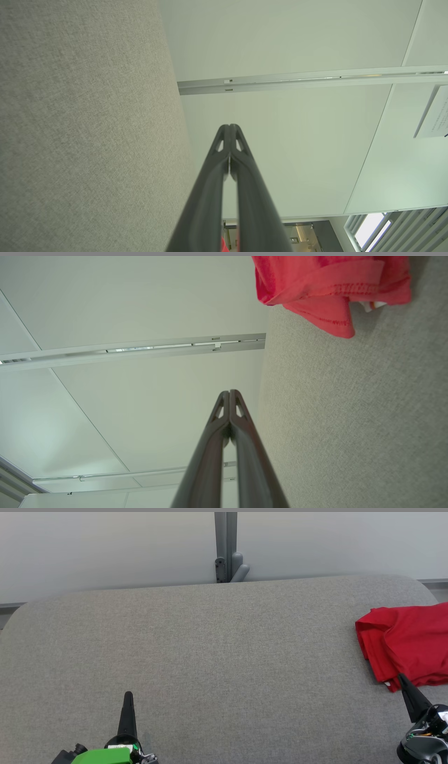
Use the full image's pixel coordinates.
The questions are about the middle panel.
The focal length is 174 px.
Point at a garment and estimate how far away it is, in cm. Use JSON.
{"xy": [325, 284], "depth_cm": 10.3}
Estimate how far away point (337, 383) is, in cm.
17.7
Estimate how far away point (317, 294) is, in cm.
11.2
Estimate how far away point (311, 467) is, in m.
0.238
